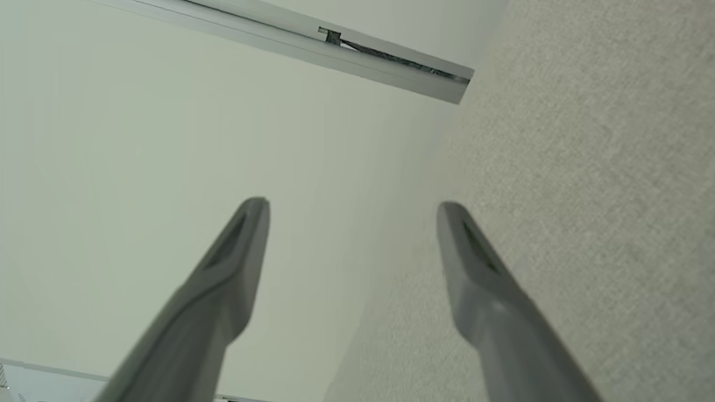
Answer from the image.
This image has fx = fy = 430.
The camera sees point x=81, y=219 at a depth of 0.832 meters.
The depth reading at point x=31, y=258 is 0.890 meters.
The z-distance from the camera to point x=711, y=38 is 0.155 meters.
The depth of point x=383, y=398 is 0.389 meters.
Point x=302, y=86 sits 0.684 meters from the camera.
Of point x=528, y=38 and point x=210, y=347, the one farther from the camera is point x=528, y=38.
